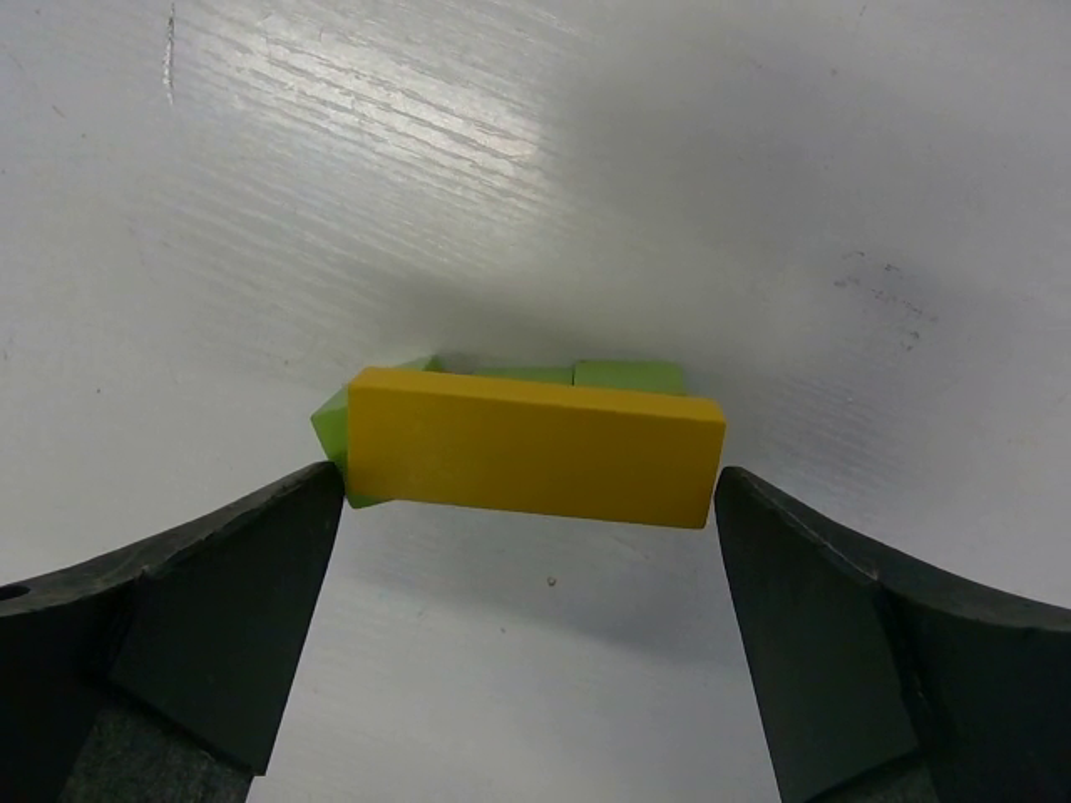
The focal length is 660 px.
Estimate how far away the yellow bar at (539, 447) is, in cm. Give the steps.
Real size ≈ 7.2 cm
Edge pixels: (348, 429), (716, 465)
Size in pixels = √((716 - 348)² + (465 - 429)²) = 370 px
Distance = focal length × real size / size in pixels = 660 × 7.2 / 370 = 12.8 cm
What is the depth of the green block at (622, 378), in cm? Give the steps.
Real size ≈ 2.6 cm
Edge pixels: (574, 378), (683, 378)
Size in pixels = 683 - 574 = 109 px
Distance = focal length × real size / size in pixels = 660 × 2.6 / 109 = 15.7 cm
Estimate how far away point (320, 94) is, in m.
0.147
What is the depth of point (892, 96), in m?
0.140
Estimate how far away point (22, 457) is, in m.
0.184
